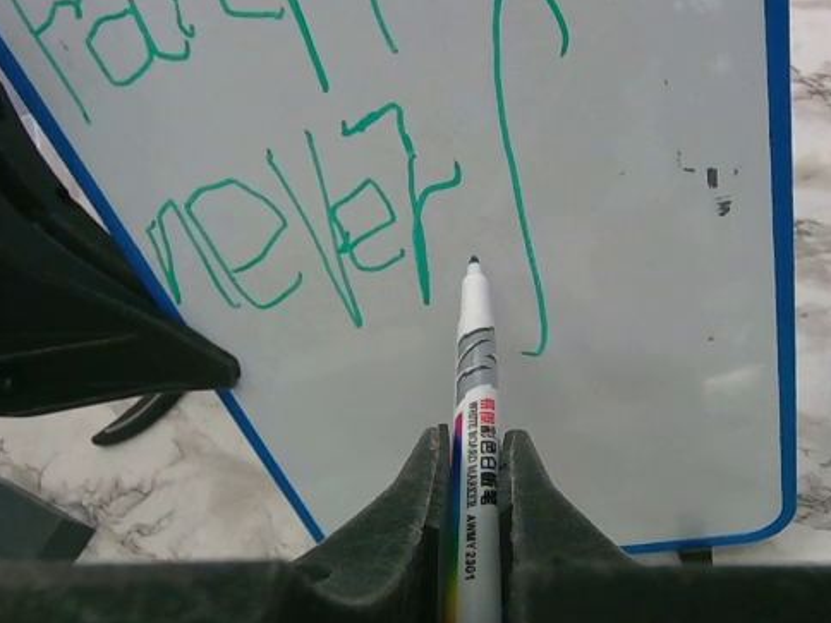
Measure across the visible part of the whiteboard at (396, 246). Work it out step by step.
Actual span ≈ 21.1 cm
Edges: (124, 246), (790, 246)
Span in the image = 790 − 124 = 666 px
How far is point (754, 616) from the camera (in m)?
0.03
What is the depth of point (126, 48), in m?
0.18
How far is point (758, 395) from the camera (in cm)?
23.3
